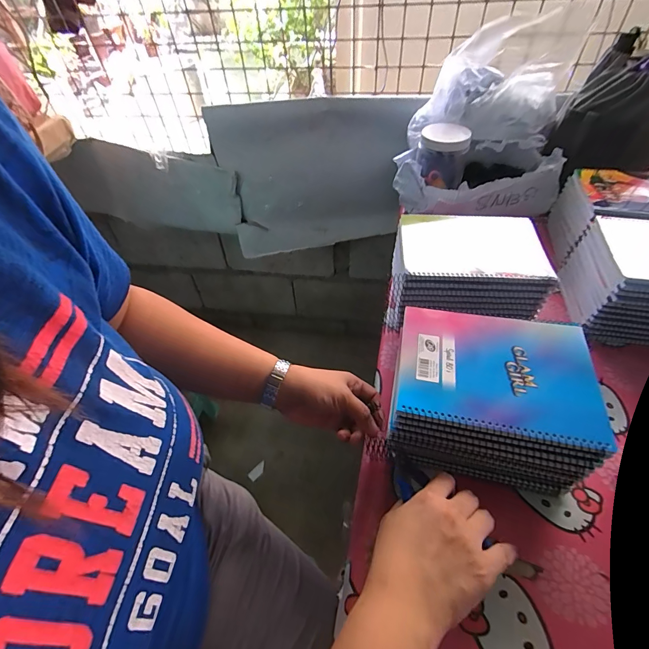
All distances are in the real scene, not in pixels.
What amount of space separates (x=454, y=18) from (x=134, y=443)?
99.7 cm

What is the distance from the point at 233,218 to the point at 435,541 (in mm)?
1022

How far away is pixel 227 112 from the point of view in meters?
0.908

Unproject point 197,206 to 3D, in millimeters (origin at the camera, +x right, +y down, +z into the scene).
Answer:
(-396, -368, 1088)

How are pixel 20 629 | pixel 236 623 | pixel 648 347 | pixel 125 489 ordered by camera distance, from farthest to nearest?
pixel 648 347
pixel 236 623
pixel 125 489
pixel 20 629

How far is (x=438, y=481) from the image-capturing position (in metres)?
0.328

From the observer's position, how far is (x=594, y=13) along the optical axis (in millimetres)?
704

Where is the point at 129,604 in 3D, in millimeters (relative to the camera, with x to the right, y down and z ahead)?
(-103, 147, 183)

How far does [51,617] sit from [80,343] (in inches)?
4.93

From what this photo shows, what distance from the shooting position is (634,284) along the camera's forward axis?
18.02 inches

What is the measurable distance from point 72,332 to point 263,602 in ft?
1.104

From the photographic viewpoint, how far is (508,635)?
12.64 inches

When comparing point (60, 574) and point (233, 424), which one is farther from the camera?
point (233, 424)

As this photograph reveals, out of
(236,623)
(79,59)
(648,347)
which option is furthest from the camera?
(79,59)

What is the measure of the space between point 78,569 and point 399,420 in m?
0.274

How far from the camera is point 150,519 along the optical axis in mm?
202

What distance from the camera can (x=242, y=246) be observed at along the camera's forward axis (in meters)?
1.115

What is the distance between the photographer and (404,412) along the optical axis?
1.142 ft

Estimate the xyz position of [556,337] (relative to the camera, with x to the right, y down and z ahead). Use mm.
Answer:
(261, 14, 392)

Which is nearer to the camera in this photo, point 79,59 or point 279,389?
point 279,389

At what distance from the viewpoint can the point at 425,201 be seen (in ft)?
2.329

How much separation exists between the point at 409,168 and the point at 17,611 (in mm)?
783

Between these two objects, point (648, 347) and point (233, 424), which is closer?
point (648, 347)
